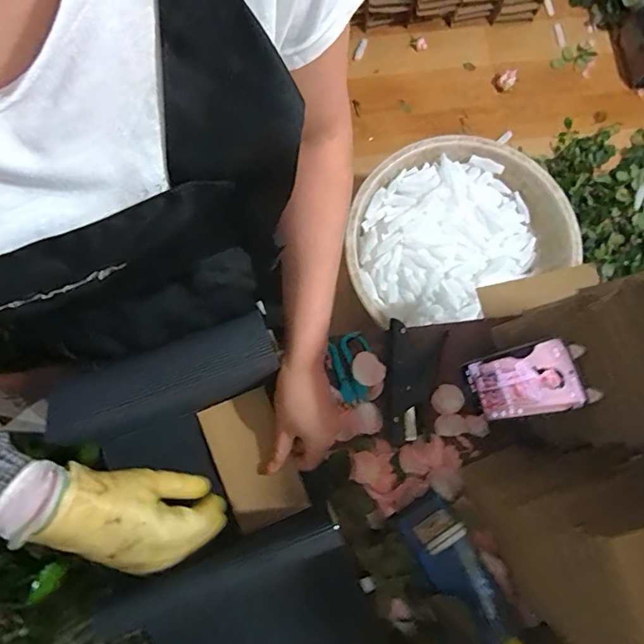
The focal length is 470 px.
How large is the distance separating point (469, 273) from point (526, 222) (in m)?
0.224

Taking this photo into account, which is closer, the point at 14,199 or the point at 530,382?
the point at 14,199

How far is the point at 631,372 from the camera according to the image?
40.5 cm

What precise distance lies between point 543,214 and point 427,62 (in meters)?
0.839

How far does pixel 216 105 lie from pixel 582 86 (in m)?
1.897

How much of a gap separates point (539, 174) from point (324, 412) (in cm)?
97.6

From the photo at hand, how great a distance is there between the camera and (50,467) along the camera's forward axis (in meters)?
0.373

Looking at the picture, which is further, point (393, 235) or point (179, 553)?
point (393, 235)

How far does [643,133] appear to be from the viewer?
160.7 centimetres

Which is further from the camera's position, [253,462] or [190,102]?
[253,462]

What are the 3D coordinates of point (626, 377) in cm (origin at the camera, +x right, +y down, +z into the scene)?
(26.5, 4.9, 41.3)

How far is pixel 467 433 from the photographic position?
591mm

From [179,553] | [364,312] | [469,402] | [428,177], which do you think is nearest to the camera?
[179,553]

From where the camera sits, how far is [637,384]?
40.1cm

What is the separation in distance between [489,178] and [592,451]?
37.33 inches

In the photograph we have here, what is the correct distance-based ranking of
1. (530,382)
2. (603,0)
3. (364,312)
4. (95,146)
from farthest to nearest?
(603,0)
(364,312)
(530,382)
(95,146)

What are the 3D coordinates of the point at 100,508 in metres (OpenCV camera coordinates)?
(-0.174, 0.147, 0.372)

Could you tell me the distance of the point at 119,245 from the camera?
10.24 inches

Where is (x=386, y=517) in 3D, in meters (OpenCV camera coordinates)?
(0.076, 0.230, 0.558)

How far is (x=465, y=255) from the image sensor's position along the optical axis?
118.7 cm

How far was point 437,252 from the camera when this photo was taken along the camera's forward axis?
117.7 cm

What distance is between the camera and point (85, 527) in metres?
0.371

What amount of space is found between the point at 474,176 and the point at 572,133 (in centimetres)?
66.4
